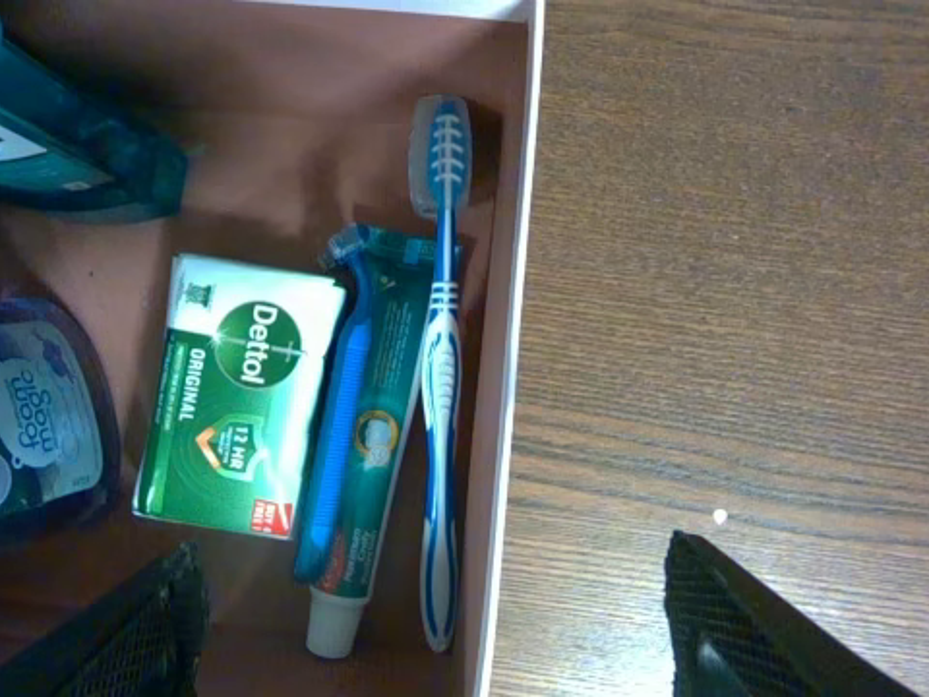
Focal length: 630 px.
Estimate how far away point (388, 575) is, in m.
0.228
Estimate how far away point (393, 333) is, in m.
0.206
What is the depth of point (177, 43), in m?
0.174
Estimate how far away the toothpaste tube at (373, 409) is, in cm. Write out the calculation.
Real size ~ 13.4 cm
Opposite edges: (359, 622), (385, 230)
Size in pixels = sqrt((385 - 359)**2 + (622 - 230)**2) = 393 px
Depth = focal length * real size / size in pixels = 630 * 13.4 / 393 = 21.5 cm
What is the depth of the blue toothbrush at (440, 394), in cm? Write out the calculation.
Real size ~ 18.2 cm
Opposite edges: (440, 95), (440, 651)
Size in pixels = 651 - 95 = 556 px
Depth = focal length * real size / size in pixels = 630 * 18.2 / 556 = 20.6 cm
